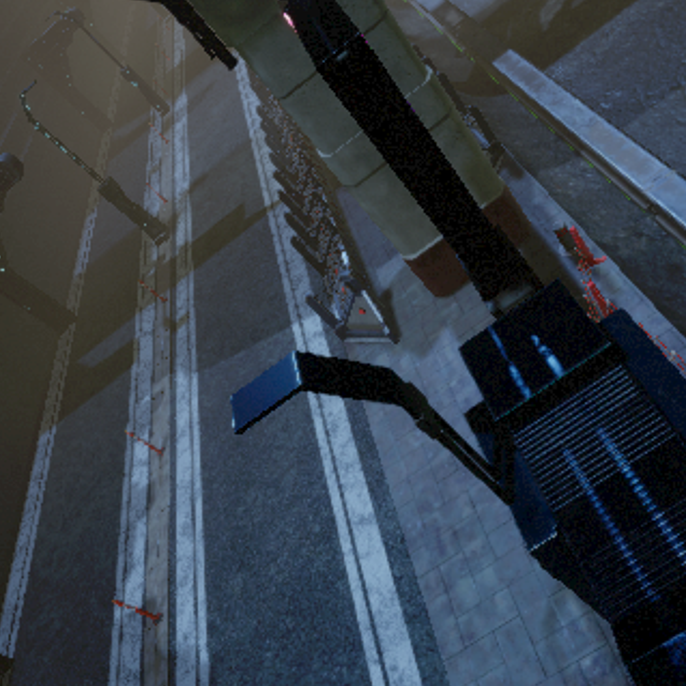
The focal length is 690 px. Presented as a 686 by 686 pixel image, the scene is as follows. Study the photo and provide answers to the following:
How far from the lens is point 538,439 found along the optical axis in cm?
552

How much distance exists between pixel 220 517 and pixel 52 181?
22347 millimetres

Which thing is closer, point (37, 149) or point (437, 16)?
point (437, 16)

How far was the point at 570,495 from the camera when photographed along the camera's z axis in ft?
16.5

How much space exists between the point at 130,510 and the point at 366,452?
6.21 meters

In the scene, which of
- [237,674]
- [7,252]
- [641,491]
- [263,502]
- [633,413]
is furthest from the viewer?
[7,252]

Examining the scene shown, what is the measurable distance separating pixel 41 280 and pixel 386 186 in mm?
18019

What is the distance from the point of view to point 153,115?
3435cm

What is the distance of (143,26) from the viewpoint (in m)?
51.2

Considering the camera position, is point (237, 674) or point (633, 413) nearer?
point (633, 413)

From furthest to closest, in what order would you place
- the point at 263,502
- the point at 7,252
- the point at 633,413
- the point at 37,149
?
1. the point at 37,149
2. the point at 7,252
3. the point at 263,502
4. the point at 633,413

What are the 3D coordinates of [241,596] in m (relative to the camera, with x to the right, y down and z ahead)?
(-1.61, 4.21, 11.69)

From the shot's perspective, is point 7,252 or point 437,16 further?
point 7,252

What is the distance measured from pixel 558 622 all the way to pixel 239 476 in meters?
7.24

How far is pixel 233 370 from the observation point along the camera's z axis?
52.8ft

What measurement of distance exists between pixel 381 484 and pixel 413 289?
14.1 feet

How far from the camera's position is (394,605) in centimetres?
970

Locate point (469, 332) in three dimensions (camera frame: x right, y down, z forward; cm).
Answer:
(229, -19, 1200)

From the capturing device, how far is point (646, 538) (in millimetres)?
4492

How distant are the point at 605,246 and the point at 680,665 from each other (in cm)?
908

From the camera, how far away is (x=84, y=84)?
41.0 m

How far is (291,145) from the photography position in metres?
20.7

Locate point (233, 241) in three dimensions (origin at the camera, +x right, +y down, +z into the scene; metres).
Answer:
(-3.02, -2.90, 20.26)
